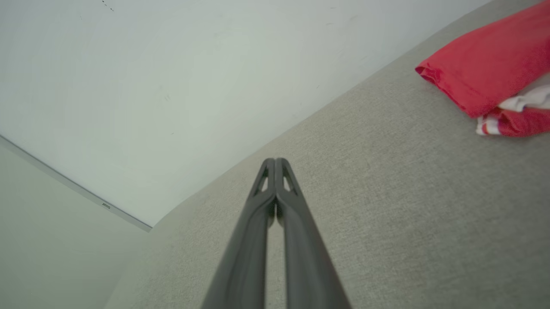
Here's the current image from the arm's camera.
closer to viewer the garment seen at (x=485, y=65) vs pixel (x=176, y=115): garment seen at (x=485, y=65)
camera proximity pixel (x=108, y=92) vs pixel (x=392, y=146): pixel (x=392, y=146)
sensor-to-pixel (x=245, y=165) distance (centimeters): 49
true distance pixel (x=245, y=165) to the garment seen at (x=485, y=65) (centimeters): 42
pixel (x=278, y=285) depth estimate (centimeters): 21
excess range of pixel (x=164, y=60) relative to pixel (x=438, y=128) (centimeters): 39
